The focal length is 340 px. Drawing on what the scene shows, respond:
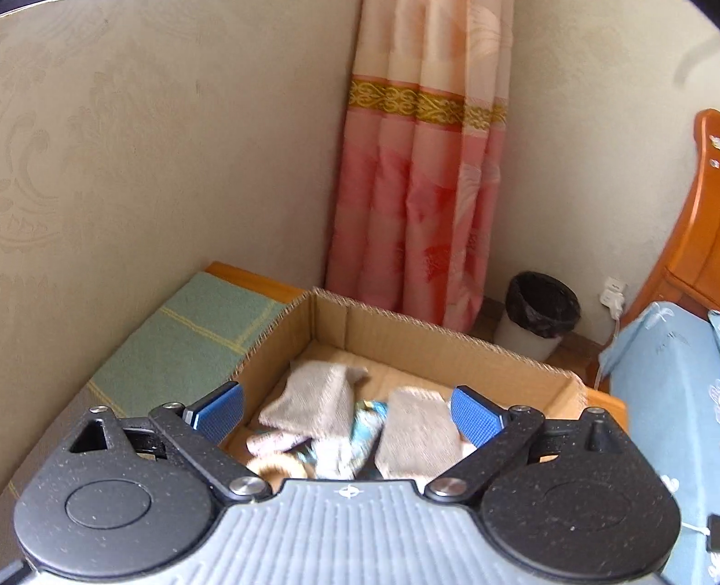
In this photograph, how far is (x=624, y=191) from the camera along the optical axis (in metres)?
0.769

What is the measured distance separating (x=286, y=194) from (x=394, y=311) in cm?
40.0

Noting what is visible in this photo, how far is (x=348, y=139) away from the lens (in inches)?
25.21

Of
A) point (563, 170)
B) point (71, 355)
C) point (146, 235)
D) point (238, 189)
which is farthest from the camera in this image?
point (563, 170)

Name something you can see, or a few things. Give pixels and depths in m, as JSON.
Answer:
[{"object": "box", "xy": [406, 333], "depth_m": 0.280}, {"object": "curtain", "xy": [420, 178], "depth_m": 0.640}]

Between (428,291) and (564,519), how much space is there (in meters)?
0.740

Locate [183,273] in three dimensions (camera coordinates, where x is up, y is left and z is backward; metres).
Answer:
(0.026, 0.221, -0.386)

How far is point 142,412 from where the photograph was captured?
0.250 meters

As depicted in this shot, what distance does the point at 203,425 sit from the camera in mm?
91

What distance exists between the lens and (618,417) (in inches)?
11.28

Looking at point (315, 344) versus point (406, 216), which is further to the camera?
point (406, 216)

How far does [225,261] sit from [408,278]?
16.69 inches

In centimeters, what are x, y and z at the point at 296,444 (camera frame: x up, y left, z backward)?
(-11.1, 4.6, -22.7)

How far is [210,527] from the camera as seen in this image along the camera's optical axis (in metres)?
0.041

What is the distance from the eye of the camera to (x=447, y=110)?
0.555 metres

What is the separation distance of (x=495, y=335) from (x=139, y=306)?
1.030 metres

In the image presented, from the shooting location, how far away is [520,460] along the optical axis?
66 millimetres

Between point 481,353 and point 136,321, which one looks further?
point 136,321
